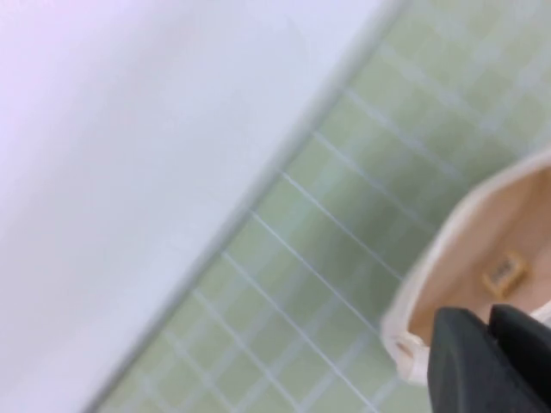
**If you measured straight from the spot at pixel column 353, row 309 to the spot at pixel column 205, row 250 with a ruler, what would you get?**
6.4 inches

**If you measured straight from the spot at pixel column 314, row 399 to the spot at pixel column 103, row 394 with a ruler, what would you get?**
9.3 inches

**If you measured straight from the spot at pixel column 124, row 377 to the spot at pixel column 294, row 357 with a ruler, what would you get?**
8.0 inches

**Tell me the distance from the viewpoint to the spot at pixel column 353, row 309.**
20.6 inches

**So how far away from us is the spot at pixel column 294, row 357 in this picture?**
20.9 inches

